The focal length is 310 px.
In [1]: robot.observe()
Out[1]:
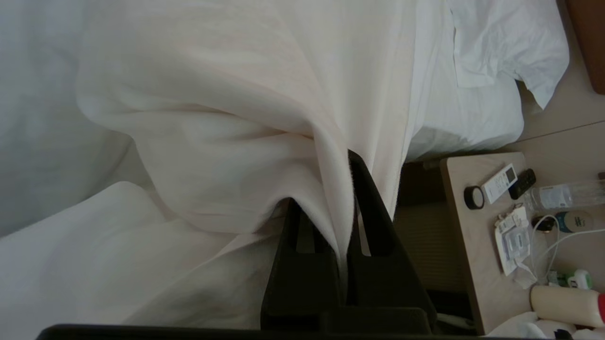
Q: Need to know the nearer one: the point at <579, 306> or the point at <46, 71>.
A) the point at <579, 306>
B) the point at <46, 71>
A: B) the point at <46, 71>
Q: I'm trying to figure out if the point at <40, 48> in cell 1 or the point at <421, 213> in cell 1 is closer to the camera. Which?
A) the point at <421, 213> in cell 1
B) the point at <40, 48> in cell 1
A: B) the point at <40, 48> in cell 1
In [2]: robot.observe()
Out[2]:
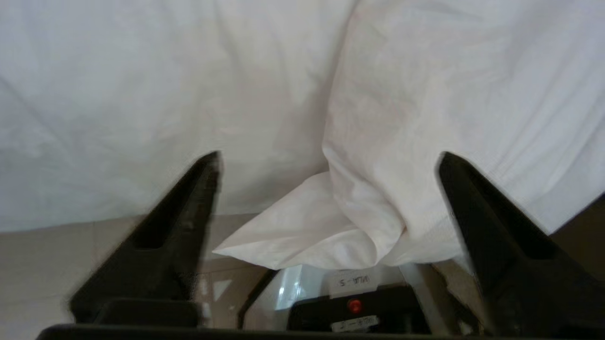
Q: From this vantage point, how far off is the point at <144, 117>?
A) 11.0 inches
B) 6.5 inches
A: A) 11.0 inches
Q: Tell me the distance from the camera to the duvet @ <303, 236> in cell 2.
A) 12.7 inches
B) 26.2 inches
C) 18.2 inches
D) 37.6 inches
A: A) 12.7 inches
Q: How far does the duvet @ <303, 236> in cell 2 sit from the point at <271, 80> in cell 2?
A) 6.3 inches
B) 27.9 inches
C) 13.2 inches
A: A) 6.3 inches
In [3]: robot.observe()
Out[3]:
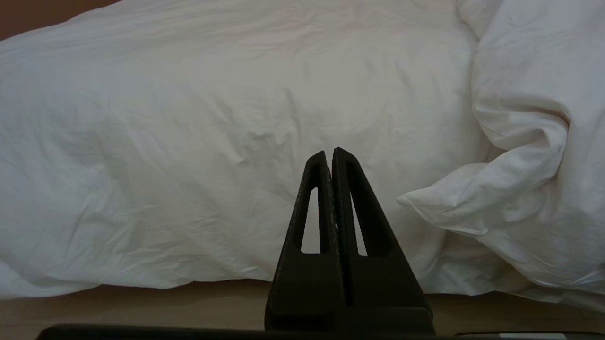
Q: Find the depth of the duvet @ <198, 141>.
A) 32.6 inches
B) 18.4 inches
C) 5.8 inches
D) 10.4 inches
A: B) 18.4 inches
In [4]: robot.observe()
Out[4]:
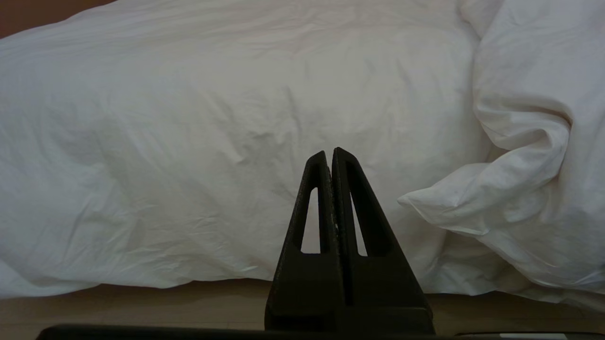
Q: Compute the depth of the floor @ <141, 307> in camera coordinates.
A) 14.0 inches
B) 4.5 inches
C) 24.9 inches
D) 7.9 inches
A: C) 24.9 inches
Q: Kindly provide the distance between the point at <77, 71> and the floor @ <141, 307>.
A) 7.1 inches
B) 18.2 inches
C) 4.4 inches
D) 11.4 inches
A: B) 18.2 inches
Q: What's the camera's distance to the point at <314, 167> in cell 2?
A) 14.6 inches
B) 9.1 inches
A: A) 14.6 inches
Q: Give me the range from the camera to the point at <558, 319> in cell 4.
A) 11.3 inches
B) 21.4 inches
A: B) 21.4 inches
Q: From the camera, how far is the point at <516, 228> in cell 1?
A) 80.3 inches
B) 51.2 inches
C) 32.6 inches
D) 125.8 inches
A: C) 32.6 inches
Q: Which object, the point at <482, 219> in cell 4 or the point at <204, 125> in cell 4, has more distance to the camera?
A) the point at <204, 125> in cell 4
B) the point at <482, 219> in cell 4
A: A) the point at <204, 125> in cell 4
